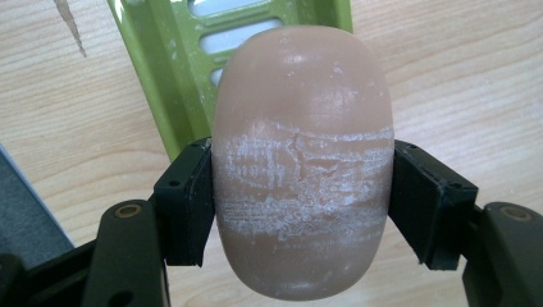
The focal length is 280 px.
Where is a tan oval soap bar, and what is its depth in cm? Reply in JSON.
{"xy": [302, 150], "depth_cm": 6.9}
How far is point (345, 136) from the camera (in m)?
0.07
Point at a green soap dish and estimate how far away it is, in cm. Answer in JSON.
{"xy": [183, 35], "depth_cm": 13.5}
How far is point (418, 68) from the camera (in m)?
0.16
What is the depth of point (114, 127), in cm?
16.1
